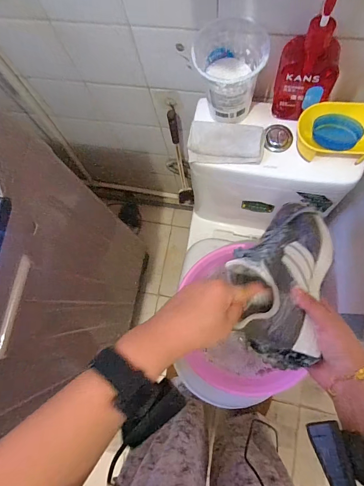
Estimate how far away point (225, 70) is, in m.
0.487
